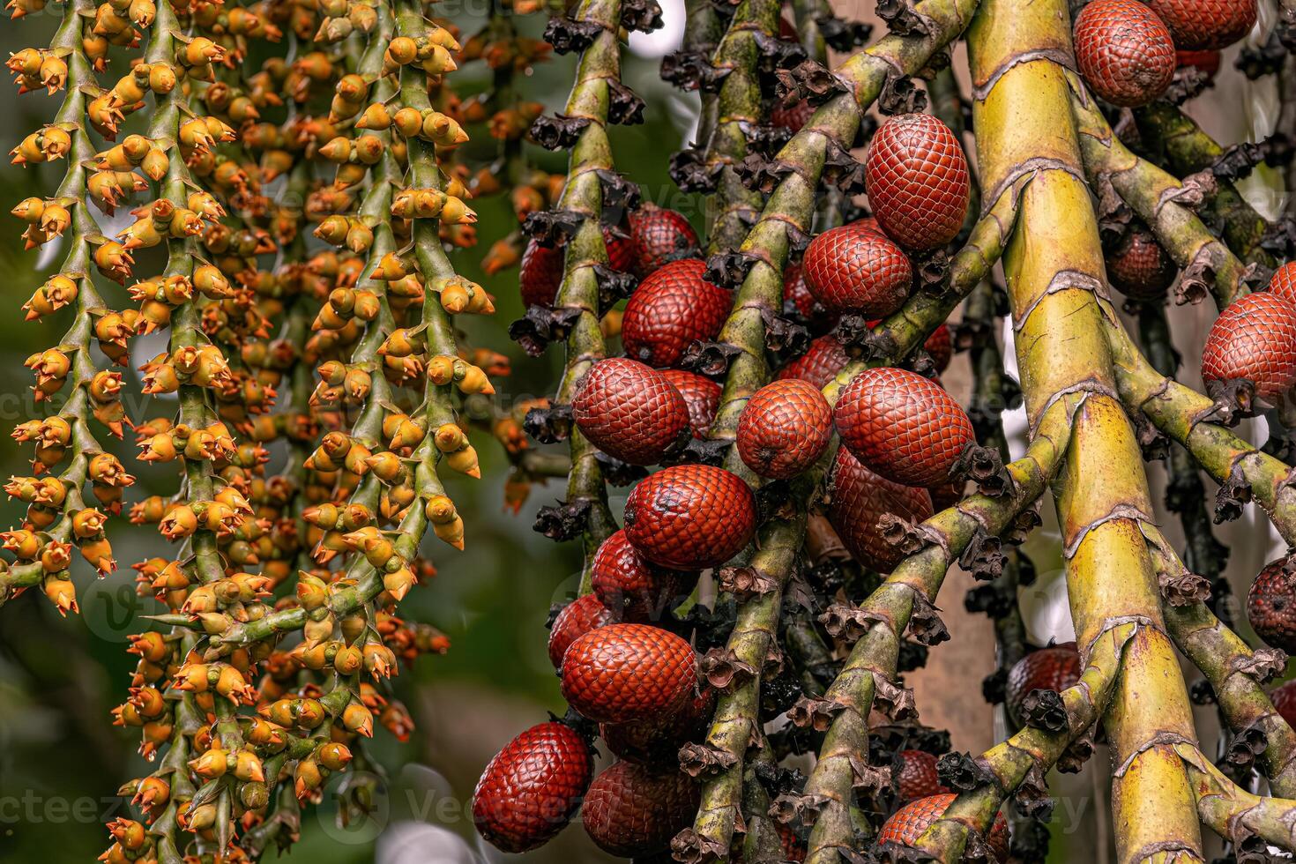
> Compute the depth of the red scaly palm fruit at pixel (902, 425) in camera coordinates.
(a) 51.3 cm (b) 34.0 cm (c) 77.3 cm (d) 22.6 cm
(c)
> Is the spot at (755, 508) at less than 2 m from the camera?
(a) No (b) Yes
(b)
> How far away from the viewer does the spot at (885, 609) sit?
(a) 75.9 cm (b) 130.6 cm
(a)
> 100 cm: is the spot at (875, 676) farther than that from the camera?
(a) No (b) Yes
(a)
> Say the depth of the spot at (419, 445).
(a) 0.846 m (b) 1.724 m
(a)
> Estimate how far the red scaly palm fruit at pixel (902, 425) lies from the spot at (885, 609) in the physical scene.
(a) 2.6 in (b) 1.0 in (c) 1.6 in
(a)
